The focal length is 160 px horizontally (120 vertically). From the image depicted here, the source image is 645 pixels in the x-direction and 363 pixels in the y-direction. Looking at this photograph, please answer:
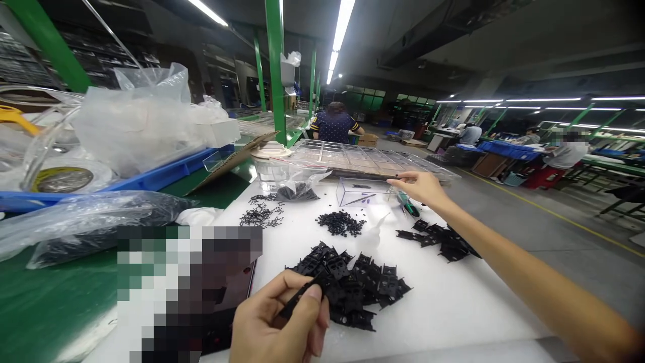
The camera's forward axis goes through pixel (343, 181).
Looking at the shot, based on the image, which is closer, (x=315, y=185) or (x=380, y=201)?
(x=380, y=201)

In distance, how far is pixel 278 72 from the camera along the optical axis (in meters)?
0.540

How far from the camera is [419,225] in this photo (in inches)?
13.93

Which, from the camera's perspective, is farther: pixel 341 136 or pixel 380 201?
pixel 341 136

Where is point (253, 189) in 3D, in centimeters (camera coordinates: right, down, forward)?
(-23.8, 2.9, 42.7)

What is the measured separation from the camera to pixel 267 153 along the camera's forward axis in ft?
1.152

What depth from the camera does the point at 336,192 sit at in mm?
436

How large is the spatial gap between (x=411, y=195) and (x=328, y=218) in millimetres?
173

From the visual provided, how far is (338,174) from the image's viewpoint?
0.538m

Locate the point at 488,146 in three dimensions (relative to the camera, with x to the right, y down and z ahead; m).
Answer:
(2.630, -0.840, 2.938)

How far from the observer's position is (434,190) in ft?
0.953

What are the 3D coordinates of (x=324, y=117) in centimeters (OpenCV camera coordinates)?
(-15.8, -69.5, 133.5)

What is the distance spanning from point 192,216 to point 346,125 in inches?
51.80

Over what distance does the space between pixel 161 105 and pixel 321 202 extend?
410 millimetres

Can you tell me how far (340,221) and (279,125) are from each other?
0.593 m

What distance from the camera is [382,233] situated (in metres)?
0.318

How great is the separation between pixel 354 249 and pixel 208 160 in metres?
0.602

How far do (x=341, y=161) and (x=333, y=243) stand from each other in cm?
33.4

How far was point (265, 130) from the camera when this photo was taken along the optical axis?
1.114 m

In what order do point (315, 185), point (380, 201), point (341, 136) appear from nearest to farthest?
point (380, 201)
point (315, 185)
point (341, 136)

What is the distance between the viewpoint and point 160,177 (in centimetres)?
40.2

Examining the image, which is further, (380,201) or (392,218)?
(380,201)

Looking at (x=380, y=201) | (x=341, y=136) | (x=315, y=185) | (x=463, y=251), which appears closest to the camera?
(x=463, y=251)
